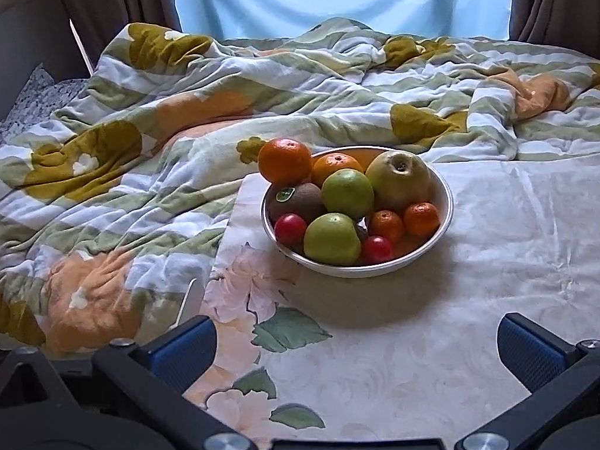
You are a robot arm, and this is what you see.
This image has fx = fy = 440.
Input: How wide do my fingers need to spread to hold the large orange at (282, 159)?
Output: 6 cm
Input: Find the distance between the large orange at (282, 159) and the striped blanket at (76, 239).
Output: 57 cm
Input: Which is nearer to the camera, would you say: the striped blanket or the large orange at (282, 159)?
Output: The large orange
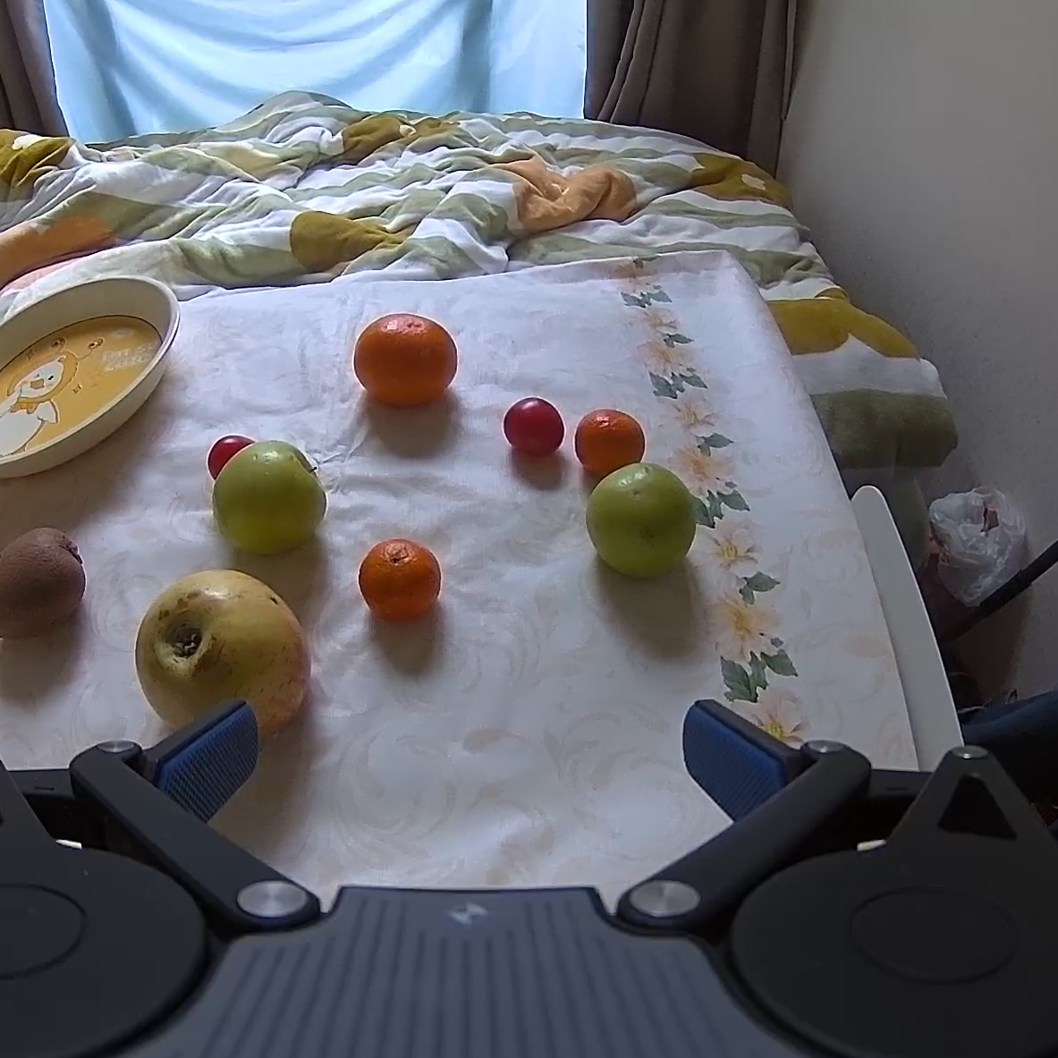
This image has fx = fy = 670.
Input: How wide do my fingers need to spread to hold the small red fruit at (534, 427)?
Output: 3 cm
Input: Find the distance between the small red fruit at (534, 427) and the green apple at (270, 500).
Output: 14 cm
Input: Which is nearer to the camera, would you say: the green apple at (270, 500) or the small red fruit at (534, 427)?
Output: The green apple
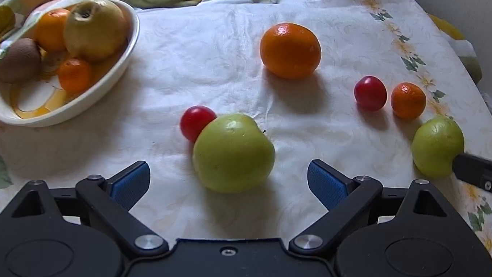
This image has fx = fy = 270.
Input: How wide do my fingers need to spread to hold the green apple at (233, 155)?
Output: 5 cm
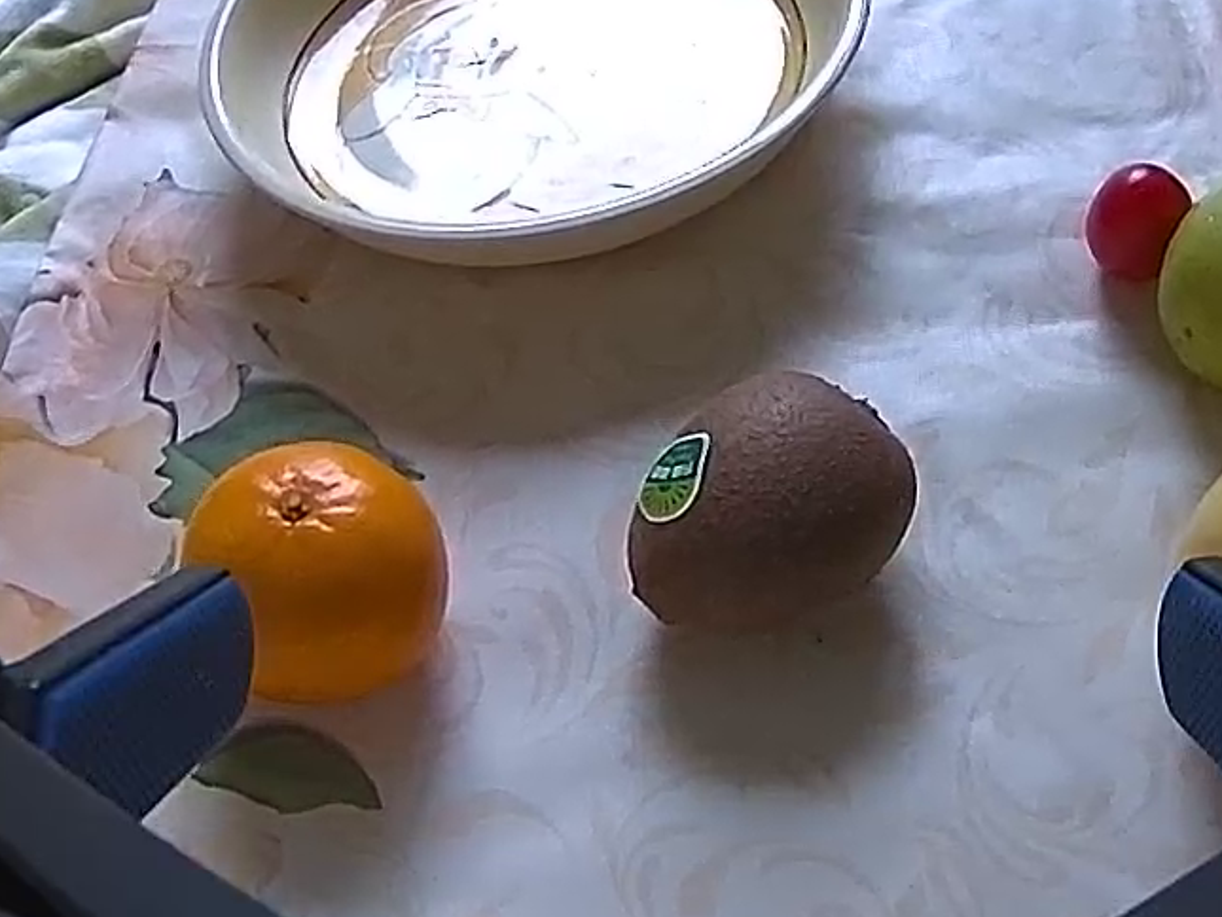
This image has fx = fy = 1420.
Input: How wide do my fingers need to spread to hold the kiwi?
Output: 6 cm
